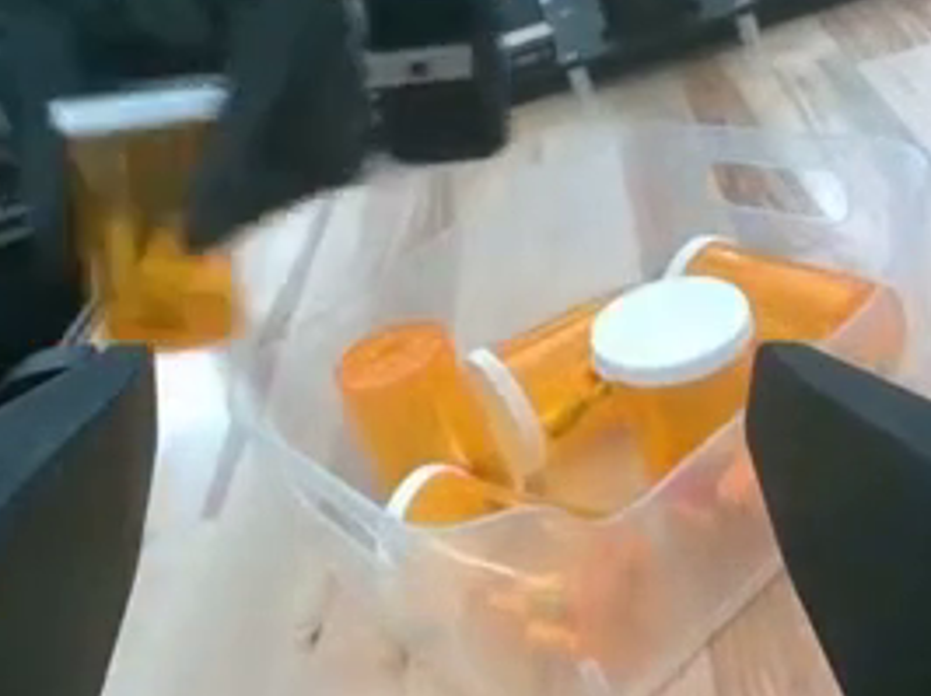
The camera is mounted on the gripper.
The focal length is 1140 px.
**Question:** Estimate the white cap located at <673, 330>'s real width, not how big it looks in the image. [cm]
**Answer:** 4.3 cm.

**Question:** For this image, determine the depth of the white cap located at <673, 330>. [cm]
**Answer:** 31.0 cm.

